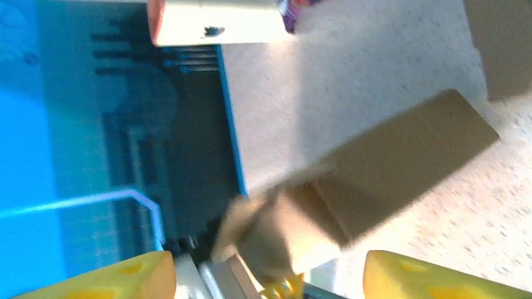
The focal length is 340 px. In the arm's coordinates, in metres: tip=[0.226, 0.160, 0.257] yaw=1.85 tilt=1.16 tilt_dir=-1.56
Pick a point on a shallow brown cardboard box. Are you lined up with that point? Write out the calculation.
Shallow brown cardboard box: pixel (292, 229)
Where the gripper would land if it went straight down: right of the picture
Offset right in the picture ≈ -0.086 m
Offset up in the picture ≈ -0.038 m
Picture right, in the arm's axes = (cos(yaw), sin(yaw)) = (cos(1.85), sin(1.85)) = (-0.276, 0.961)
Picture up, in the arm's axes = (-sin(yaw), cos(yaw)) = (-0.961, -0.276)
Move = offset right * picture right + offset up * picture up = -0.086 * (-0.276, 0.961) + (-0.038) * (-0.961, -0.276) = (0.060, -0.072) m
Goal = tip + move = (0.226, 0.160) + (0.060, -0.072) = (0.286, 0.088) m
Distance to move = sqrt(0.060^2 + (-0.072)^2) = 0.094 m
Lined up (within 0.02 m)? 0.094 >= 0.02, so no
